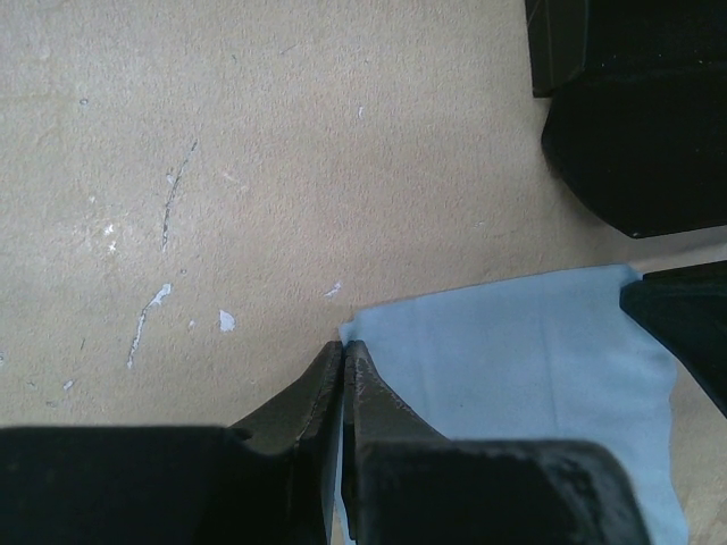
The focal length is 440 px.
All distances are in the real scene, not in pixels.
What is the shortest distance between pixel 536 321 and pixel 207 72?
5.54 inches

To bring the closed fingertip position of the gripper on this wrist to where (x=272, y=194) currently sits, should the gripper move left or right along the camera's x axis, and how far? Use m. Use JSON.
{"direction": "left", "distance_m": 0.023}

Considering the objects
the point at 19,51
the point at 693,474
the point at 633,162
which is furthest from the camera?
the point at 693,474

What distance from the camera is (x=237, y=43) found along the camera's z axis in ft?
0.443

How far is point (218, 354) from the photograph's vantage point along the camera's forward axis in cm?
14.7

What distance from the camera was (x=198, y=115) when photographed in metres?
0.136

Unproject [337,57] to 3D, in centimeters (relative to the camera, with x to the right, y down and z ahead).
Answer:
(-1.0, -7.0, 14.0)

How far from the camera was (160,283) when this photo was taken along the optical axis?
14.1 cm

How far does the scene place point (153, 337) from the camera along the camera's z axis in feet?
0.468

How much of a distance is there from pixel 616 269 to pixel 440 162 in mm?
80

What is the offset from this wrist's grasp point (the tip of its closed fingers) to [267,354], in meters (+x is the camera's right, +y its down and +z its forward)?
(-0.026, 0.002, 0.001)

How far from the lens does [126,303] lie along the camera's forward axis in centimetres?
14.0

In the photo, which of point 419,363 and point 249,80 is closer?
point 249,80

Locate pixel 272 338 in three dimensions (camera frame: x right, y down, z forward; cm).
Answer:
(-3.3, 2.1, 14.9)

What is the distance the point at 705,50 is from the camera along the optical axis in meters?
0.158

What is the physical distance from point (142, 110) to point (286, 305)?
75 mm

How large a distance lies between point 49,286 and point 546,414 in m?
0.179

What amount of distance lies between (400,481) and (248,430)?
50 millimetres

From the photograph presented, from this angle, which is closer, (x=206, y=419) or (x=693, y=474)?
(x=206, y=419)

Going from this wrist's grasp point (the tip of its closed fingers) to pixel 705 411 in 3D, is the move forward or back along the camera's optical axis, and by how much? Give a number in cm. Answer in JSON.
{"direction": "forward", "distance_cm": 3.3}

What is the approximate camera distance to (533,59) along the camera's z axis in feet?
0.485

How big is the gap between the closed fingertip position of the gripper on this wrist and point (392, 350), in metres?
0.018

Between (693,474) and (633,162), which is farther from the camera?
(693,474)

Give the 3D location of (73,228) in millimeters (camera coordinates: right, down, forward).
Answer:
(-91, -15, 135)

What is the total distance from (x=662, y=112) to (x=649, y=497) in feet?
0.503

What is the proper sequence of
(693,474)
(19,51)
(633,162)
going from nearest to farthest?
(19,51) < (633,162) < (693,474)

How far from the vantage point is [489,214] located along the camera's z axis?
0.155 meters
